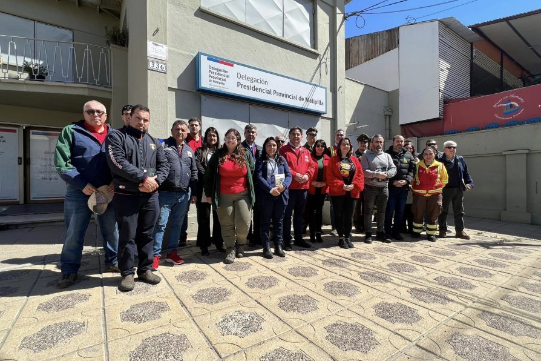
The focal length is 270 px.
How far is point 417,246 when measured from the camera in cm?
485

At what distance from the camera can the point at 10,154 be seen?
324 inches

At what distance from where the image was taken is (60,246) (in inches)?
185

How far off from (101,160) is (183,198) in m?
1.13

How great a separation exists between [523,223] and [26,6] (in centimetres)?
1515

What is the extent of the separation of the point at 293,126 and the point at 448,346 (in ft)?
18.6

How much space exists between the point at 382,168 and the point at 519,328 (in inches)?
123

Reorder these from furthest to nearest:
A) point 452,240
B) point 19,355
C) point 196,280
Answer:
point 452,240 → point 196,280 → point 19,355

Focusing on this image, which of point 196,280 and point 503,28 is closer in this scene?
point 196,280

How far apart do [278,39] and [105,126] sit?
4.88 meters

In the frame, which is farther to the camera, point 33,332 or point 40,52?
point 40,52

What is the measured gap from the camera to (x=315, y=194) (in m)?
5.05

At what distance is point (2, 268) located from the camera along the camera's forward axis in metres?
3.53

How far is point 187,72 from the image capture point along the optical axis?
17.1ft

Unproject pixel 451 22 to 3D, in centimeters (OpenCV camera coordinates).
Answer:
(667, -583, 978)

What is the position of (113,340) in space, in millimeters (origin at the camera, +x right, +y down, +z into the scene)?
(-1177, 1199, 1990)

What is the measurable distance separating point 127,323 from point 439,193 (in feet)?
18.2

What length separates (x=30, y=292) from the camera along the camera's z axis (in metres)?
2.82

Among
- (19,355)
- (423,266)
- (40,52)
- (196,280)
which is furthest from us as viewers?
(40,52)

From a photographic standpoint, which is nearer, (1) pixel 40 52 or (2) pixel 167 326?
(2) pixel 167 326

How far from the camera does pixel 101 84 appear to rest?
797 cm

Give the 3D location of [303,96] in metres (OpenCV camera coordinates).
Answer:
(0.87, -2.21, 7.00)

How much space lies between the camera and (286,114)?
6836mm
